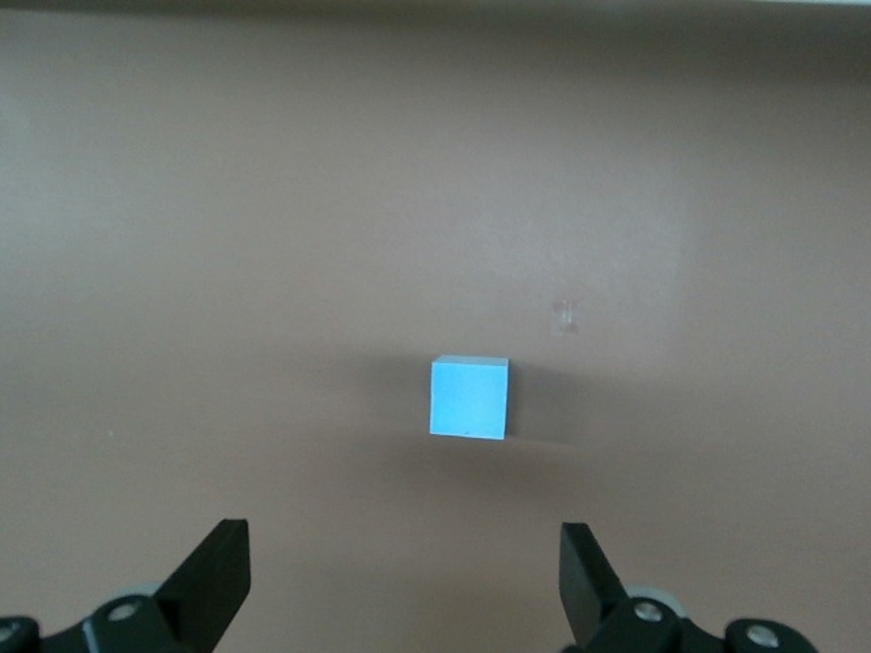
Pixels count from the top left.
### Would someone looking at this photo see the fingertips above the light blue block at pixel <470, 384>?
no

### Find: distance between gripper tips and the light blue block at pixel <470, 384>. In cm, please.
28.6 cm

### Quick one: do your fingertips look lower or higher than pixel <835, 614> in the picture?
higher

